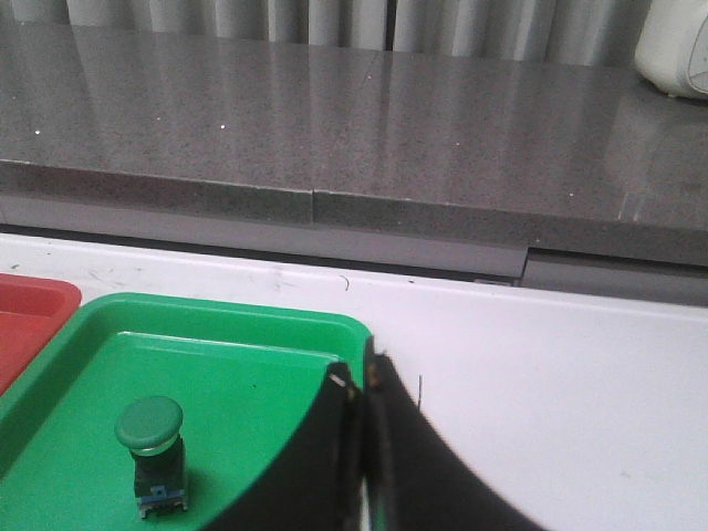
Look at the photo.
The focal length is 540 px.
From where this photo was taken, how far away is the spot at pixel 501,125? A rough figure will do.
73 cm
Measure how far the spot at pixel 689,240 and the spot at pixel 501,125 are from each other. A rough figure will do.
29 cm
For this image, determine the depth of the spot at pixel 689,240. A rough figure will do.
52 cm
